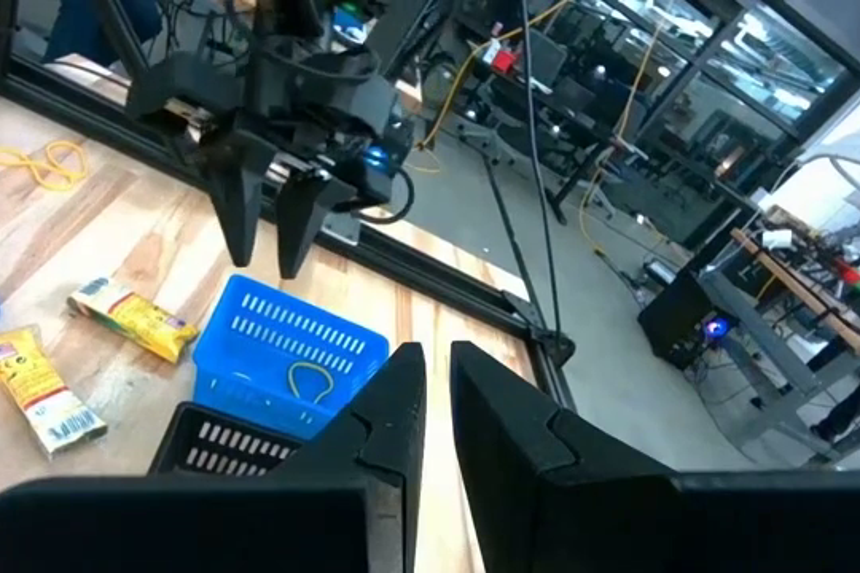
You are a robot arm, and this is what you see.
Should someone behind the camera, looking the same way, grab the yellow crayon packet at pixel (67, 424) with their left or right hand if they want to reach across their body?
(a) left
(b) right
(b)

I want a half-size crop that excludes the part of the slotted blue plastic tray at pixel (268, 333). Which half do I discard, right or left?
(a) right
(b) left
(b)

